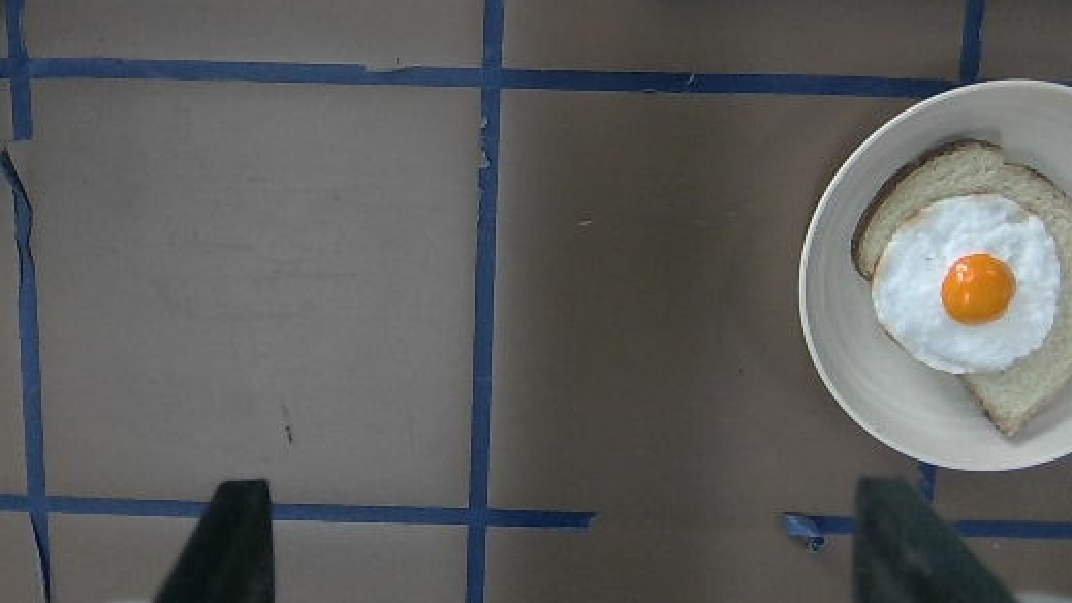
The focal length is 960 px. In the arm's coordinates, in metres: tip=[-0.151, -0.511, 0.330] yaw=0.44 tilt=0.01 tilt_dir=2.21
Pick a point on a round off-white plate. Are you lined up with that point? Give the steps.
Round off-white plate: pixel (1060, 131)
Going straight down, the gripper lands at: (511, 206)
Gap right in the image ~ 0.273 m
Gap up in the image ~ 0.033 m
Image right, in the arm's axes = (cos(yaw), sin(yaw)) = (cos(0.44), sin(0.44)) = (0.905, 0.426)
Image up, in the arm's axes = (-sin(yaw), cos(yaw)) = (-0.426, 0.905)
Move = gap right * image right + gap up * image up = 0.273 * (0.905, 0.426) + 0.033 * (-0.426, 0.905) = (0.233, 0.146) m
Target = tip + move = (-0.151, -0.511) + (0.233, 0.146) = (0.082, -0.365) m
Distance to move = sqrt(0.233**2 + 0.146**2) = 0.275 m
Lined up (within 0.02 m)? 0.275 >= 0.02, so no
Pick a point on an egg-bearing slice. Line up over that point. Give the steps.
Egg-bearing slice: pixel (967, 275)
Going straight down, the gripper lands at: (511, 206)
Gap right in the image ~ 0.220 m
Gap up in the image ~ -0.035 m
Image right, in the arm's axes = (cos(yaw), sin(yaw)) = (cos(0.44), sin(0.44)) = (0.905, 0.426)
Image up, in the arm's axes = (-sin(yaw), cos(yaw)) = (-0.426, 0.905)
Move = gap right * image right + gap up * image up = 0.220 * (0.905, 0.426) + (-0.035) * (-0.426, 0.905) = (0.214, 0.062) m
Target = tip + move = (-0.151, -0.511) + (0.214, 0.062) = (0.063, -0.449) m
Distance to move = sqrt(0.214**2 + 0.062**2) = 0.223 m
Already lined up (within 0.02 m)? 0.223 >= 0.02, so no
